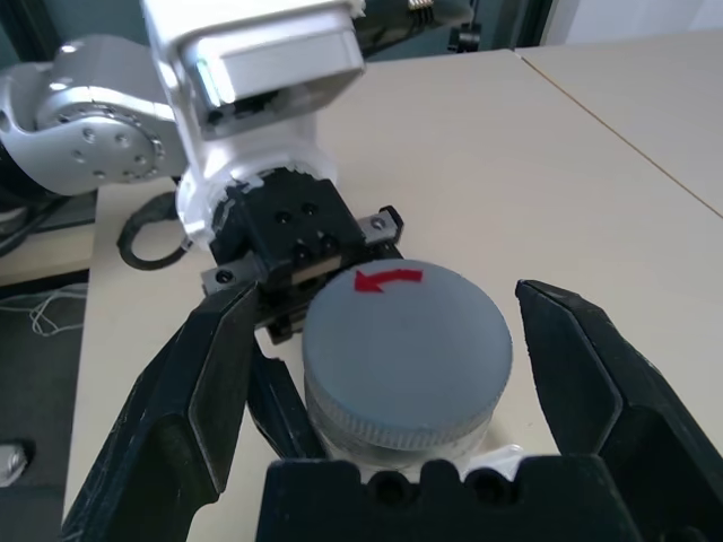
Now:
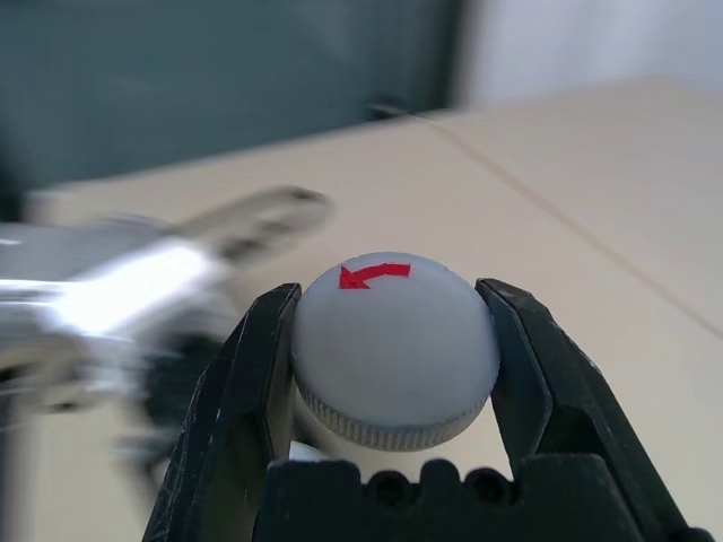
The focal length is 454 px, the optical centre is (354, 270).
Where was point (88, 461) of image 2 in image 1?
[149, 345]
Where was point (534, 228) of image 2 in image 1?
[616, 175]
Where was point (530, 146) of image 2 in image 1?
[616, 91]
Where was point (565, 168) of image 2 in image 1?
[654, 118]
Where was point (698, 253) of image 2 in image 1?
out of view
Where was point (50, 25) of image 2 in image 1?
out of view
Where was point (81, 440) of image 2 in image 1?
[143, 325]
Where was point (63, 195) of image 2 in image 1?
hidden
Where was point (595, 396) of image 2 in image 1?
on the gripper
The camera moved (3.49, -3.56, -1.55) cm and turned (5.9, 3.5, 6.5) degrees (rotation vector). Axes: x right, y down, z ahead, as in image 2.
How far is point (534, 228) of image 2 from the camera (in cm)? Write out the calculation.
In image 1: (616, 175)
Lens distortion: small
With the camera's turn undone = (616, 175) rotated by (-5.9, -3.5, -6.5) degrees = (567, 199)
Shift in x = 567 - 534 = 33 px
Pixels from centre = 567 - 354 = 213 px
Depth = (focal length * move right - pixels from centre * move ahead) / shift = (454 * 3.49 - 213 * (-1.55)) / 33 = (1584.46 - (-330.15)) / 33 = 1914.61 / 33 = 58.0 cm
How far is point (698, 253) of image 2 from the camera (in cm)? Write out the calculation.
In image 1: out of view, so can't triangulate
Depth by eye ~ 52.9 cm
